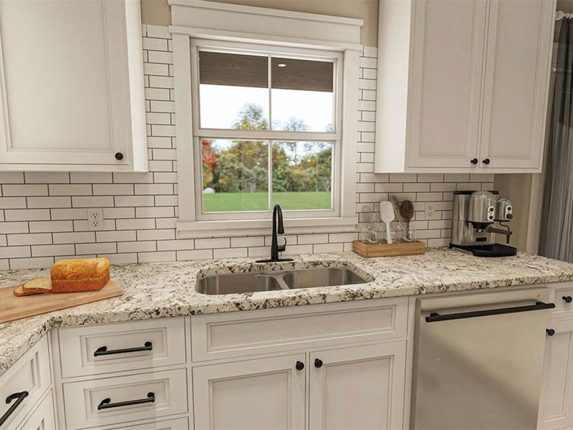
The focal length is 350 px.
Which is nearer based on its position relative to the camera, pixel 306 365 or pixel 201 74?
pixel 306 365

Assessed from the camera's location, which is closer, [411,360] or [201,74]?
[411,360]

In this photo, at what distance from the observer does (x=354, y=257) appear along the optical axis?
81.4 inches

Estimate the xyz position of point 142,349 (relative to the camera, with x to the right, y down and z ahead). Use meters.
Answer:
(-0.53, 0.50, 1.31)

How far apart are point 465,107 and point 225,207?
1.45 meters

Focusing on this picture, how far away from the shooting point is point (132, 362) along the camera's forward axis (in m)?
1.33

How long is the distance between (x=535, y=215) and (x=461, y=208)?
28.7 inches

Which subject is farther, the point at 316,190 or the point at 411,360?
the point at 316,190

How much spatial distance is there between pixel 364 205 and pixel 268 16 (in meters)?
1.22

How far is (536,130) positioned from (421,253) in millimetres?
950

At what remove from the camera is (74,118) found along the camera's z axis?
1.49 meters

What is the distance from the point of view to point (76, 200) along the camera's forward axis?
6.04 ft

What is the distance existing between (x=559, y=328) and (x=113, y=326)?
82.2 inches

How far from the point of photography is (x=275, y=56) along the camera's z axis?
6.77 ft

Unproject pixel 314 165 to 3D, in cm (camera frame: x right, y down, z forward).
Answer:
(18, -31, 221)

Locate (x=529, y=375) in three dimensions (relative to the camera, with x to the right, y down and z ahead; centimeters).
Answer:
(119, 79, 172)

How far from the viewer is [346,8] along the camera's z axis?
2058 mm

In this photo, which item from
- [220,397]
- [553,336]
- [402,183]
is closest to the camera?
[220,397]

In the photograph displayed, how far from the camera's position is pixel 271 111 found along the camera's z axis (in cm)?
210

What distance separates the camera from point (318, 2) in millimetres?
2023

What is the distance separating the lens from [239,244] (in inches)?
81.9

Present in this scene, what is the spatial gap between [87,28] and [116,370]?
1360 mm

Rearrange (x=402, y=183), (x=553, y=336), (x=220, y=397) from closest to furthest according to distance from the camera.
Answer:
1. (x=220, y=397)
2. (x=553, y=336)
3. (x=402, y=183)
